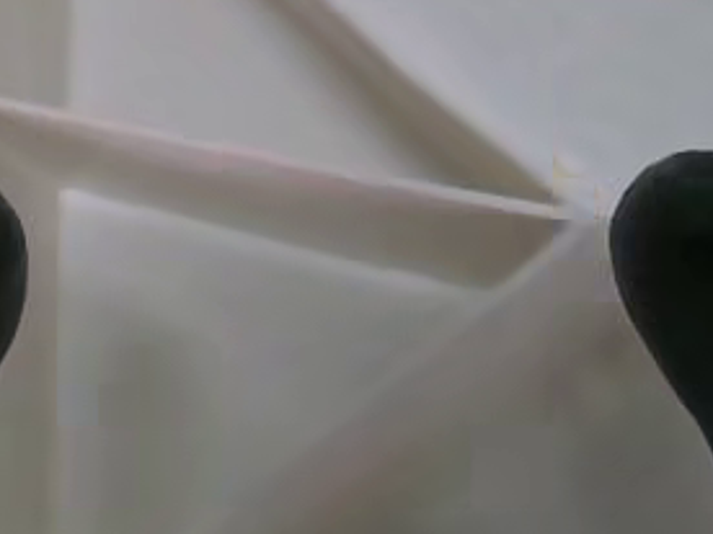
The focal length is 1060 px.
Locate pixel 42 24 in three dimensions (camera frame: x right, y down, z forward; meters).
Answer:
(-0.052, -0.040, 0.164)

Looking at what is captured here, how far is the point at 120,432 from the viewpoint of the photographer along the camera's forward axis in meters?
0.14

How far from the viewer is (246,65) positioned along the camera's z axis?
15.1 centimetres

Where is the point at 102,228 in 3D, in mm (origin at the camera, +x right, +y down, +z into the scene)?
(-37, -6, 150)

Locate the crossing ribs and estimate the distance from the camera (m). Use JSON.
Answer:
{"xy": [16, 140], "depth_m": 0.151}

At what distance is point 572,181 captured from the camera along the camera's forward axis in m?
0.12

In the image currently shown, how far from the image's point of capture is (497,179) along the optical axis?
12.8 centimetres

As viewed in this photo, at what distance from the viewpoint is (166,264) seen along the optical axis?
144 millimetres

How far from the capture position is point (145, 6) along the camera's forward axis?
16.2 centimetres

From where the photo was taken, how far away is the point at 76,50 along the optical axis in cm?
16.2

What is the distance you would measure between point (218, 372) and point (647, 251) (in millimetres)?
58

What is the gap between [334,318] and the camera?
0.13 meters
